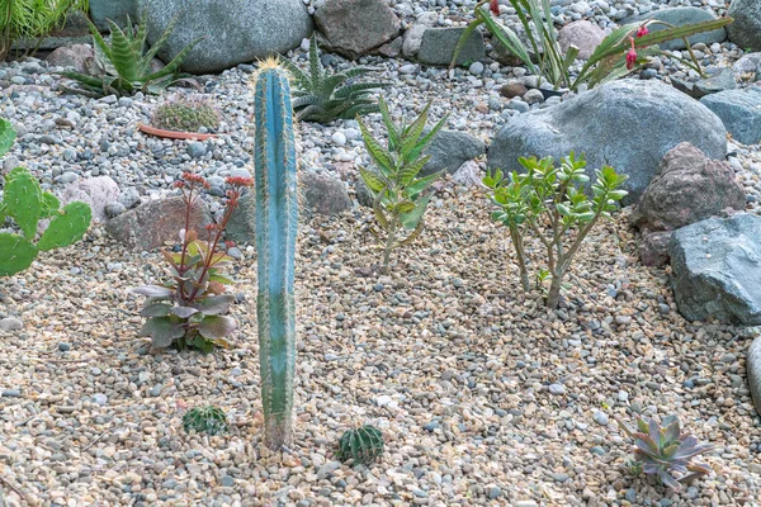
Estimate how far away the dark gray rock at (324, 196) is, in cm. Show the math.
Edge pixels: (301, 194), (349, 194)
Actual size ≈ 24.0 cm
Apparent size = 349 − 301 = 48 px
Focal length ≈ 930 px
Distance from the camera = focal length × actual size ÷ apparent size = 930 × 24.0 ÷ 48 = 465.0 cm
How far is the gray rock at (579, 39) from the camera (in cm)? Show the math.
Edge pixels: (589, 21), (563, 52)
Actual size ≈ 28.9 cm
Apparent size = √((589 − 563)² + (52 − 21)²) = 40 px
Distance from the camera = focal length × actual size ÷ apparent size = 930 × 28.9 ÷ 40 = 671.9 cm
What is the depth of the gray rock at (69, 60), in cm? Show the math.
Edge pixels: (47, 57), (90, 66)
Actual size ≈ 30.7 cm
Apparent size = √((90 − 47)² + (66 − 57)²) = 44 px
Distance from the camera = focal length × actual size ÷ apparent size = 930 × 30.7 ÷ 44 = 648.9 cm
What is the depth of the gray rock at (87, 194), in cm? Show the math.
Edge pixels: (61, 192), (105, 217)
Actual size ≈ 25.1 cm
Apparent size = √((105 − 61)² + (217 − 192)²) = 51 px
Distance from the camera = focal length × actual size ÷ apparent size = 930 × 25.1 ÷ 51 = 457.7 cm
